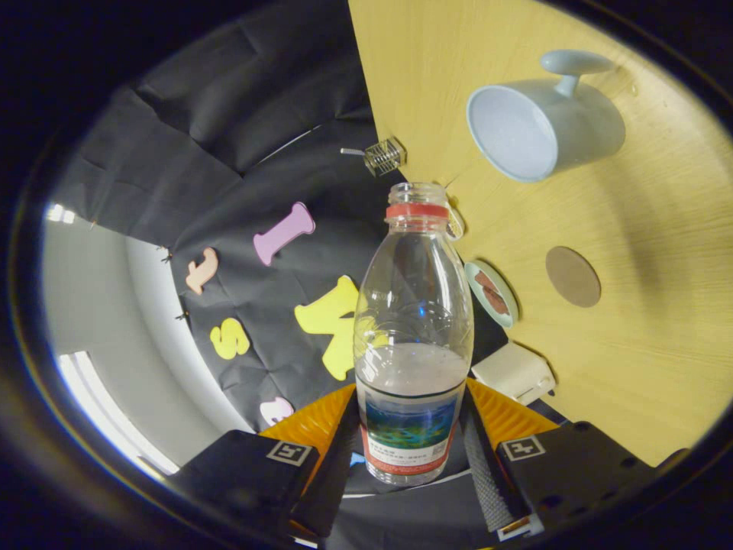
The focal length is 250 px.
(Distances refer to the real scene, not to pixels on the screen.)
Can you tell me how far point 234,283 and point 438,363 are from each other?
3.709ft

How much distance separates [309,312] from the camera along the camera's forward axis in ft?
3.027

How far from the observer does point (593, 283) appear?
0.236 metres

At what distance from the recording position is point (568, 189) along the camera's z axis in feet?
0.673

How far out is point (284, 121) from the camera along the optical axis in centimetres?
86.8

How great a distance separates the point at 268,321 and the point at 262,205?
0.571 m

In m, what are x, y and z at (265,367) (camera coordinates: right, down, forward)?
(-0.466, 0.455, 0.983)

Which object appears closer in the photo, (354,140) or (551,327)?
(551,327)

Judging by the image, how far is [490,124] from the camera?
0.440 feet

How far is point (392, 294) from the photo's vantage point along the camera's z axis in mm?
99

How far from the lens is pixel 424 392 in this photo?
92 millimetres

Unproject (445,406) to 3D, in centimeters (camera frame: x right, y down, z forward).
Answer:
(3.3, 6.8, 9.4)

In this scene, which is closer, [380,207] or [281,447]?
[281,447]

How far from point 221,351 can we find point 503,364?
1.225 metres

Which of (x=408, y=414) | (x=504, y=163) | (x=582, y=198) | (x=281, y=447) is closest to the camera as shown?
(x=281, y=447)

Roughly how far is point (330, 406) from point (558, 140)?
20.9 cm

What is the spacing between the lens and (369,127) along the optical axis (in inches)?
35.59

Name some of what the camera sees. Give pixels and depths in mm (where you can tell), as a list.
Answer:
- clear plastic bottle (411, 321)
- white box (517, 372): 465 mm
- small dish (492, 294): 583 mm
- round brown coaster (573, 276): 278 mm
- pale blue cup (544, 126): 94 mm
- wooden table (673, 321)
